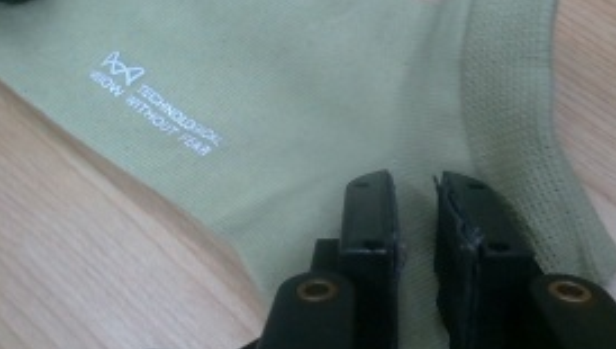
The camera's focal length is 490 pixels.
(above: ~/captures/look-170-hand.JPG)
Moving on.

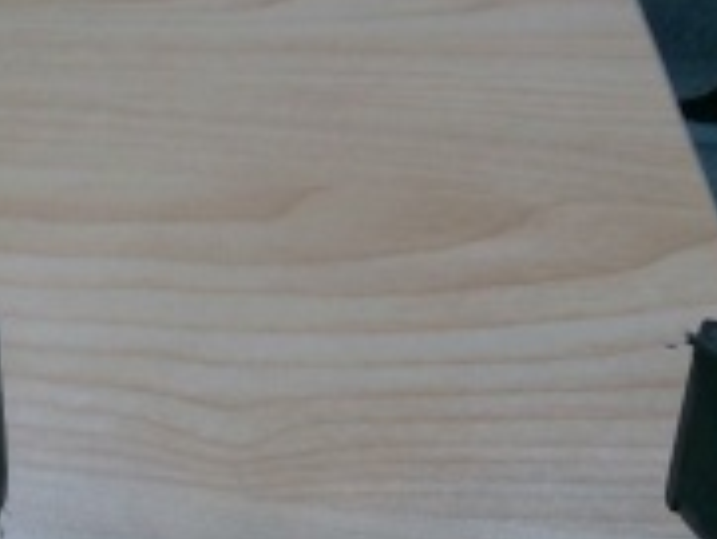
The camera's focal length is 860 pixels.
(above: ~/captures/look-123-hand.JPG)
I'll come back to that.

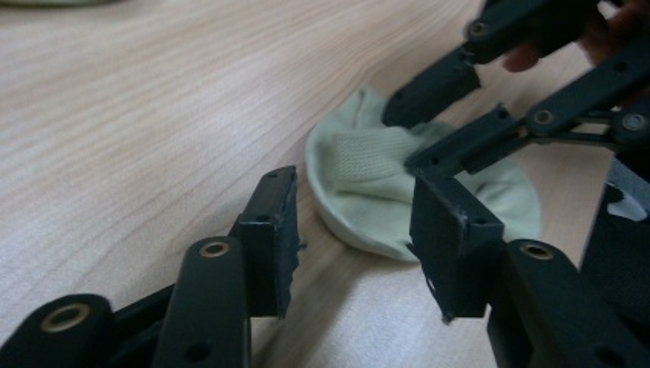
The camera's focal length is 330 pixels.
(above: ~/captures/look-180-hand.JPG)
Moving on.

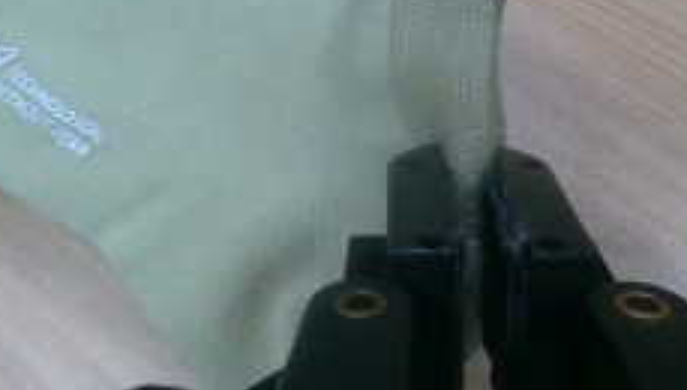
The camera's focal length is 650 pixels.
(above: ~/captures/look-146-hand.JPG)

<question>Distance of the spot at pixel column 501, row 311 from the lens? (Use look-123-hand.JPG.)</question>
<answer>approx. 18.4 cm</answer>
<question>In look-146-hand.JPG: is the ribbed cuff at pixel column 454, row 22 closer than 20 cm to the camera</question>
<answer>yes</answer>
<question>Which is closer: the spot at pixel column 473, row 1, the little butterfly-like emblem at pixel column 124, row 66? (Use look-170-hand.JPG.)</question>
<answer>the spot at pixel column 473, row 1</answer>
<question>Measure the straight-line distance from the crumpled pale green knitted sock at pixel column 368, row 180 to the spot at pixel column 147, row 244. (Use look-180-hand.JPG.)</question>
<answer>approx. 7.7 cm</answer>
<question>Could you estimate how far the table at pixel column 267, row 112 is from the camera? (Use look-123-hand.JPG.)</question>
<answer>approx. 23.2 cm</answer>
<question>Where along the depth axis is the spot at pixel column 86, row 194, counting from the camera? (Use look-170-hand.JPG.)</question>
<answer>approx. 13.1 cm</answer>
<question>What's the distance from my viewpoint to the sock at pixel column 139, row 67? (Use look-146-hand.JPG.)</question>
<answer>approx. 13.6 cm</answer>
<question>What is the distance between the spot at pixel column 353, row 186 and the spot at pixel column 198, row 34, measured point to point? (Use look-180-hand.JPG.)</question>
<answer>approx. 10.3 cm</answer>
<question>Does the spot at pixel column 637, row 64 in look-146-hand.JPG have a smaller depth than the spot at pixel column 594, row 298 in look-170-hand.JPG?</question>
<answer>no</answer>
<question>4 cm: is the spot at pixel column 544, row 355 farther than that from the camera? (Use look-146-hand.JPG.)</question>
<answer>yes</answer>
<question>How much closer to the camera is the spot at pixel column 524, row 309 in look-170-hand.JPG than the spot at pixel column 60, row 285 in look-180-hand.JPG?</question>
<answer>2.6 cm</answer>
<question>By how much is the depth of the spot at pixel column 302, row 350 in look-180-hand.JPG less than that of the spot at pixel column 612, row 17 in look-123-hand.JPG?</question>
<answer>17.6 cm</answer>
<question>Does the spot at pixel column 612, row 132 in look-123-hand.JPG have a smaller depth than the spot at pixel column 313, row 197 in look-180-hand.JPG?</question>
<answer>no</answer>
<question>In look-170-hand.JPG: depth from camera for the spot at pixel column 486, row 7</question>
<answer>approx. 9.6 cm</answer>
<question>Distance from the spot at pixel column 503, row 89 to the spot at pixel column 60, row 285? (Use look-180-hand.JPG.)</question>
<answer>approx. 23.8 cm</answer>
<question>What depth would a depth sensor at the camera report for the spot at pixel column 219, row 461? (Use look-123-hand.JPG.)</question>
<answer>approx. 15.0 cm</answer>
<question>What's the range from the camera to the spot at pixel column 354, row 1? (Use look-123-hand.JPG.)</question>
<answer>approx. 27.9 cm</answer>
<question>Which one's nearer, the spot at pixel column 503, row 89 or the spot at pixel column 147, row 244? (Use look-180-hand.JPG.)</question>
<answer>the spot at pixel column 147, row 244</answer>
